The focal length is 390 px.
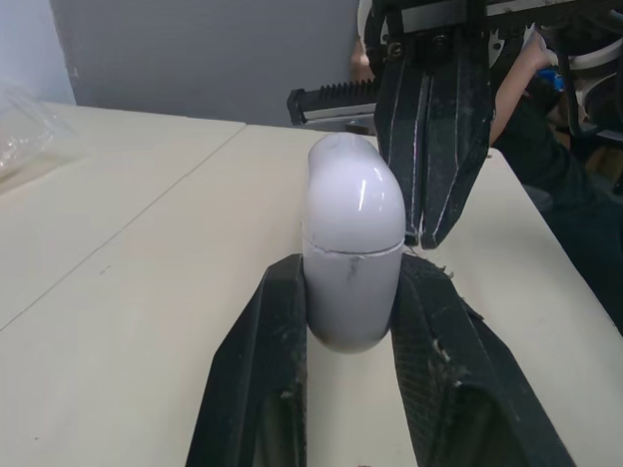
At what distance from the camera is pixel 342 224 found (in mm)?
71

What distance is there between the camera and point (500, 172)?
53.3cm

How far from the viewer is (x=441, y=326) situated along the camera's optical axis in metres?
0.064

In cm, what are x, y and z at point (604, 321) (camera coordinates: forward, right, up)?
(26.4, 20.1, -6.1)

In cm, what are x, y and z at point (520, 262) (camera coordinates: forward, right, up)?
(31.6, 17.1, -2.4)

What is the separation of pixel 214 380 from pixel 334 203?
0.119 feet

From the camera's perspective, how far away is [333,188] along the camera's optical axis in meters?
0.073

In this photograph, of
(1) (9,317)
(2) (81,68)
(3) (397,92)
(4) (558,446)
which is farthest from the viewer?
(2) (81,68)

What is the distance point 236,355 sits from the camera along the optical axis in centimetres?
6.4

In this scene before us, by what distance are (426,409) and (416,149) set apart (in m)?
0.062

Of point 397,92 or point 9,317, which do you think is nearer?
point 397,92

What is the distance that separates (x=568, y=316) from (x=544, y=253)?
0.078m

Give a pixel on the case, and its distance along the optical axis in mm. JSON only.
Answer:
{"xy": [351, 252], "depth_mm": 72}

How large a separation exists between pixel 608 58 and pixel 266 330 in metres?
0.271

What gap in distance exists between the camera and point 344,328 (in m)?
0.078

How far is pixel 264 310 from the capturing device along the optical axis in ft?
0.227

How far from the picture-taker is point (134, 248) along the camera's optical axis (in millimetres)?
319

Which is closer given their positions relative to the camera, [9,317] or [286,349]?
[286,349]
